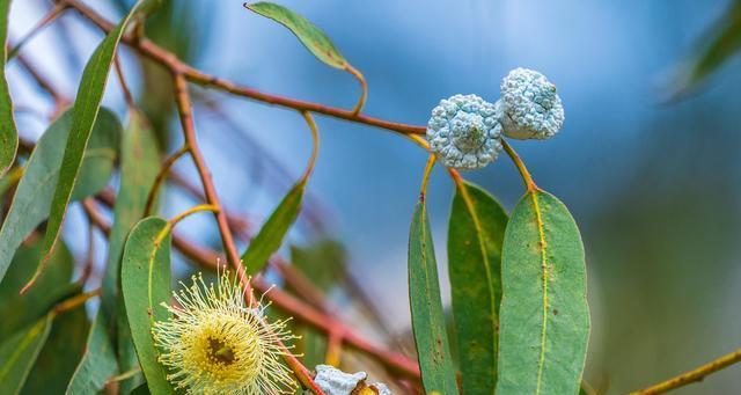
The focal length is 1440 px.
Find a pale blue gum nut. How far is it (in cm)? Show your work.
Location: (464, 132)
Opposite edges: (440, 101), (489, 162)
Apparent size = sqrt((489 - 440)^2 + (162 - 101)^2) = 78 px
Physical size ≈ 2.1 cm
Distance from the camera = focal length * physical size / apparent size = 1440 * 2.1 / 78 = 38.8 cm
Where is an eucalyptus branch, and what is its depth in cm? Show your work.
Location: (285, 302)
Opposite edges: (86, 207), (417, 372)
Apparent size = sqrt((417 - 86)^2 + (372 - 207)^2) = 370 px
Physical size ≈ 13.5 cm
Distance from the camera = focal length * physical size / apparent size = 1440 * 13.5 / 370 = 52.5 cm
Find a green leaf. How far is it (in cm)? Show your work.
Location: (273, 229)
Opposite edges: (247, 271), (305, 178)
Apparent size = sqrt((305 - 247)^2 + (271 - 178)^2) = 110 px
Physical size ≈ 3.4 cm
Distance from the camera = focal length * physical size / apparent size = 1440 * 3.4 / 110 = 44.5 cm
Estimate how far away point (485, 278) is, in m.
0.44
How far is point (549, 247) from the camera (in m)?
0.39
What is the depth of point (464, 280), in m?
0.44
